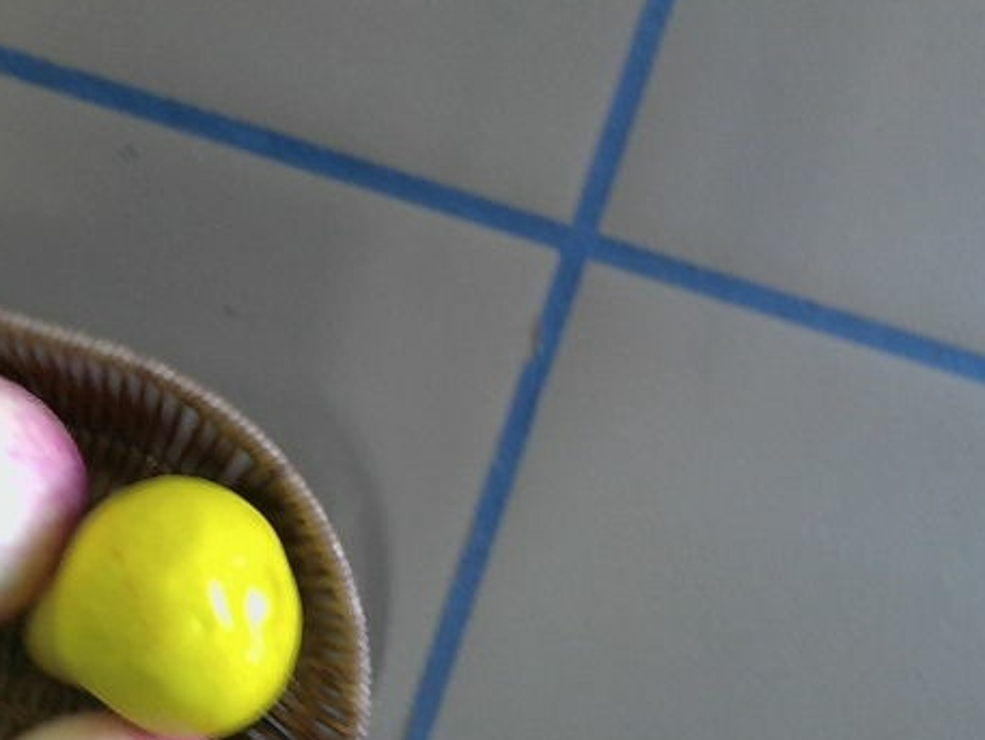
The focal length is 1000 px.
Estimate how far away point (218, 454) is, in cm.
32.0
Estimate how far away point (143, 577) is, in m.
0.272
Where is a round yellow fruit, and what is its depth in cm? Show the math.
Pixel: (167, 613)
Edge pixels: (69, 542), (292, 669)
Size in the image = sqrt((292 - 69)**2 + (669 - 542)**2) = 257 px
Physical size ~ 7.5 cm
Depth = focal length * physical size / size in the image = 1000 * 7.5 / 257 = 29.2 cm
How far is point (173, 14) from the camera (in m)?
0.346
